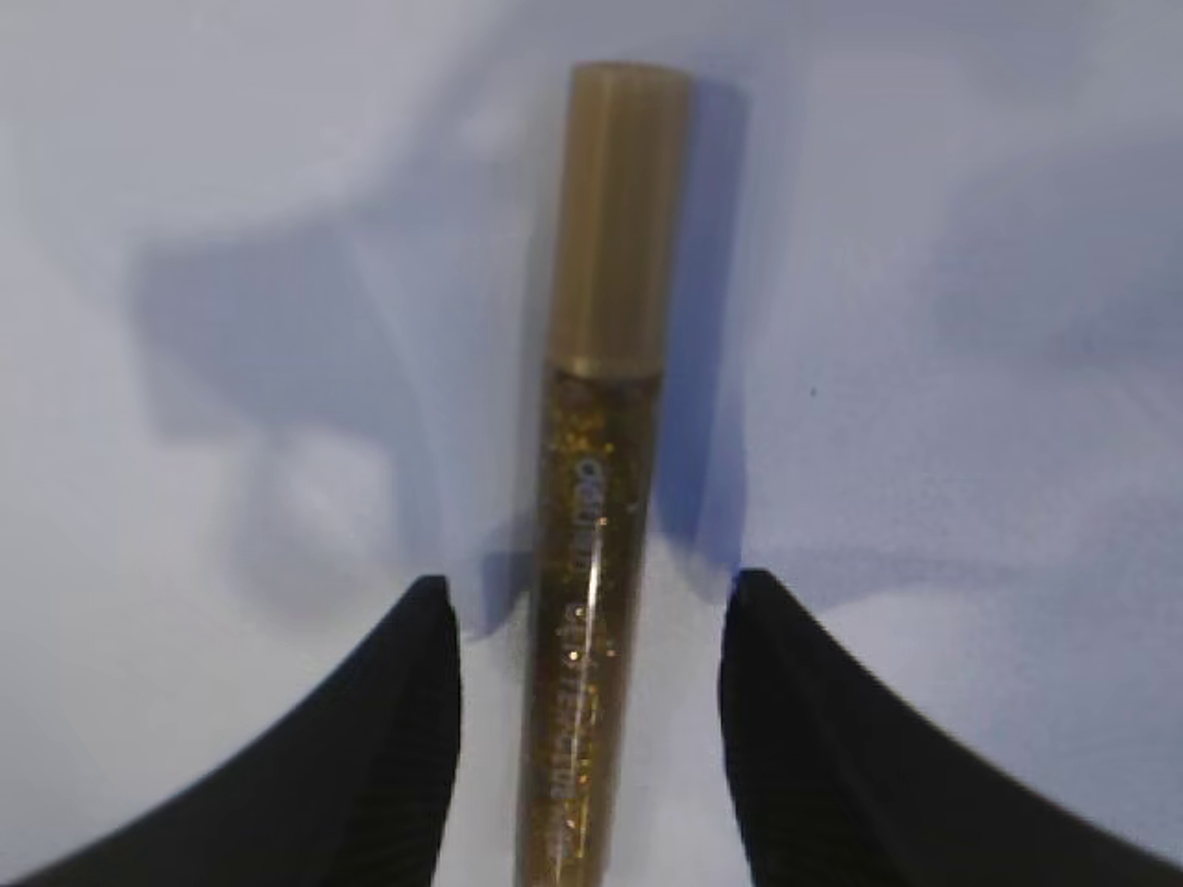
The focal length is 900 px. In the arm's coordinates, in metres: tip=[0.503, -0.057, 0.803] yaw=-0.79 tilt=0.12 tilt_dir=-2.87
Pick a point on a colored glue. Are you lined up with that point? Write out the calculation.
Colored glue: pixel (601, 464)
Where the gripper would land: (586, 597)
Gap right in the image ≈ 0.001 m
Gap up in the image ≈ 0.023 m
Image right, in the arm's axes = (cos(yaw), sin(yaw)) = (cos(-0.79), sin(-0.79)) = (0.704, -0.710)
Image up, in the arm's axes = (-sin(yaw), cos(yaw)) = (0.710, 0.704)
Move = gap right × image right + gap up × image up = 0.001 × (0.704, -0.710) + 0.023 × (0.710, 0.704) = (0.017, 0.015) m
Target = tip + move = (0.503, -0.057) + (0.017, 0.015) = (0.520, -0.042) m
Distance to move = √(0.017² + 0.015²) = 0.023 m
Lined up (within 0.02 m)? 0.023 ≥ 0.02, so no
